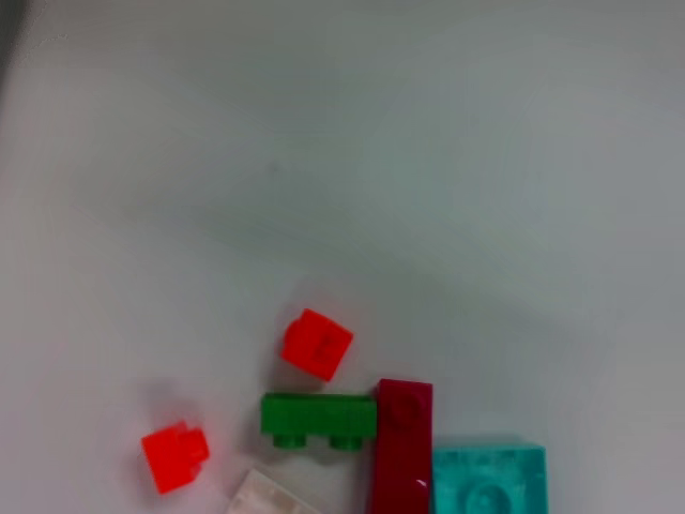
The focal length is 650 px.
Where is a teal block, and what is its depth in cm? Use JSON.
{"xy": [476, 479], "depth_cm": 18.1}
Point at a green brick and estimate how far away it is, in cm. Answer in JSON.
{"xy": [344, 418], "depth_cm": 17.6}
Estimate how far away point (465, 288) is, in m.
0.197
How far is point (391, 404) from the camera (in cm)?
18.1
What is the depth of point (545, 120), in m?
0.204
